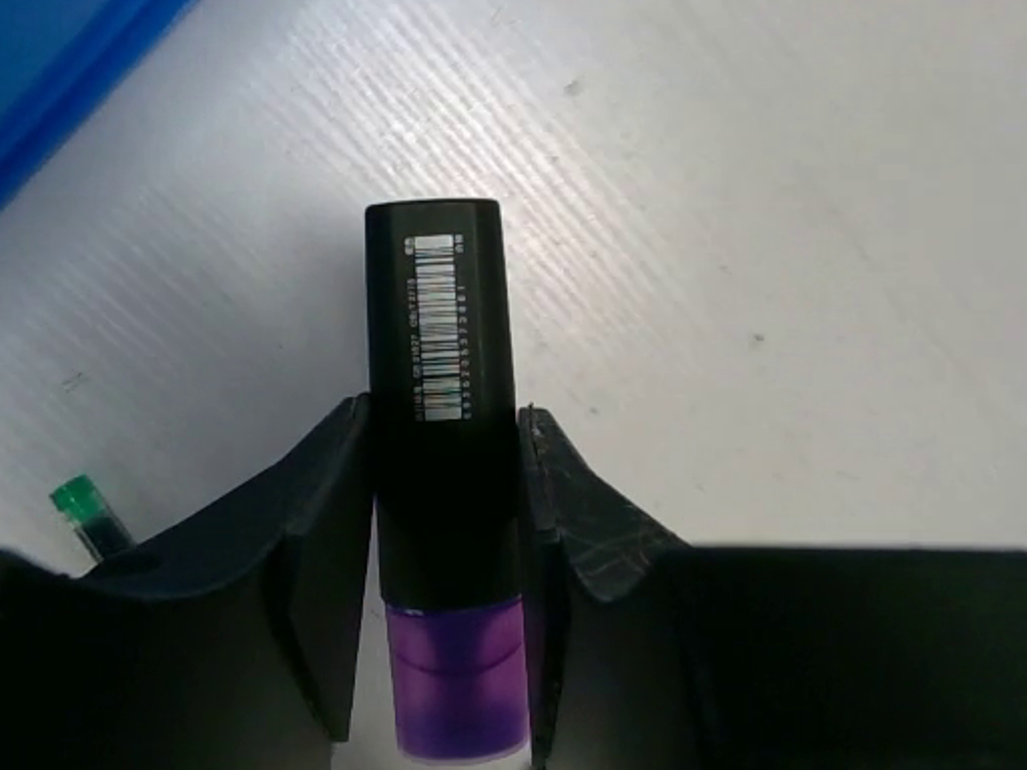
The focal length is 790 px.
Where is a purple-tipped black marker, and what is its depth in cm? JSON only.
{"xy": [444, 446], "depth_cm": 14.0}
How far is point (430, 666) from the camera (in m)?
0.142
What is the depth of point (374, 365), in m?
0.144
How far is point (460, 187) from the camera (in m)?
0.210
